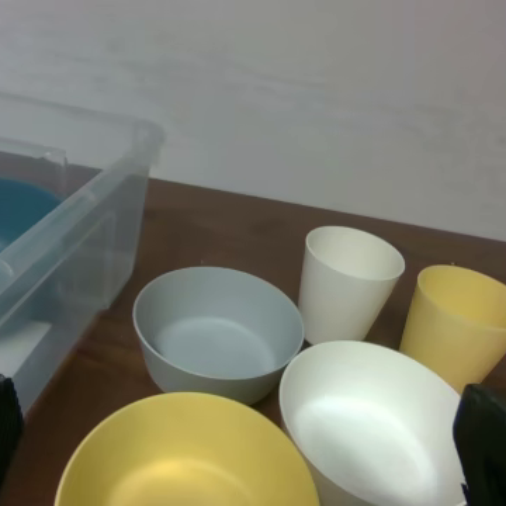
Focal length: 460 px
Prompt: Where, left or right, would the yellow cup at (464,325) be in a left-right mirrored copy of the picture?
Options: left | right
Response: left

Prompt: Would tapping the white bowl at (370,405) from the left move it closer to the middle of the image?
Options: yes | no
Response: no

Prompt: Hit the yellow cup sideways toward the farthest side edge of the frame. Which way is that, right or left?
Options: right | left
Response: left

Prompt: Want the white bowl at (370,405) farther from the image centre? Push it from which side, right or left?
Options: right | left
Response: left

